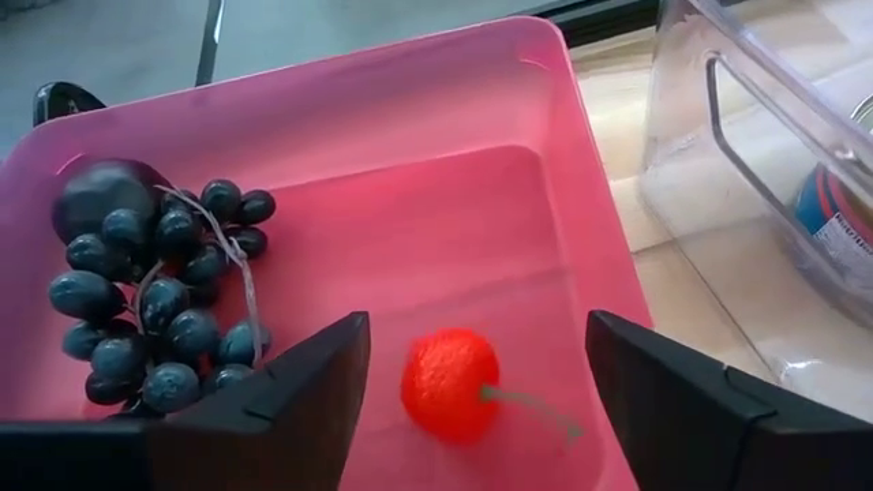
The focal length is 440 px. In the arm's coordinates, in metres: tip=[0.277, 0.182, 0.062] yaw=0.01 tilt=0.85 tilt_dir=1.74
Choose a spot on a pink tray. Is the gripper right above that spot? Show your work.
Pink tray: at (408, 111)
Spot straight below the gripper: (497, 376)
Error right in the picture ≈ -0.036 m
Error up in the picture ≈ 0.129 m
Picture right, in the arm's axes = (cos(yaw), sin(yaw)) = (cos(0.01), sin(0.01)) = (1.000, 0.010)
Picture up, in the arm's axes = (-sin(yaw), cos(yaw)) = (-0.010, 1.000)
Move = error right * picture right + error up * picture up = -0.036 * (1.000, 0.010) + 0.129 * (-0.010, 1.000) = (-0.037, 0.129) m
Target = tip + move = (0.277, 0.182) + (-0.037, 0.129) = (0.240, 0.311) m
Distance to move = sqrt((-0.037)^2 + 0.129^2) = 0.134 m
Lined up (within 0.02 m)? 0.134 >= 0.02, so no
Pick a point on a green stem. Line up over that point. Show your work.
Green stem: at (529, 401)
Spot straight below the gripper: (497, 376)
Error right in the picture ≈ 0.011 m
Error up in the picture ≈ -0.006 m
Picture right, in the arm's axes = (cos(yaw), sin(yaw)) = (cos(0.01), sin(0.01)) = (1.000, 0.010)
Picture up, in the arm's axes = (-sin(yaw), cos(yaw)) = (-0.010, 1.000)
Move = error right * picture right + error up * picture up = 0.011 * (1.000, 0.010) + (-0.006) * (-0.010, 1.000) = (0.011, -0.006) m
Target = tip + move = (0.277, 0.182) + (0.011, -0.006) = (0.288, 0.176) m
Distance to move = sqrt(0.011^2 + (-0.006)^2) = 0.013 m
Lined up to begin with (within 0.02 m)? 0.013 < 0.02, so yes
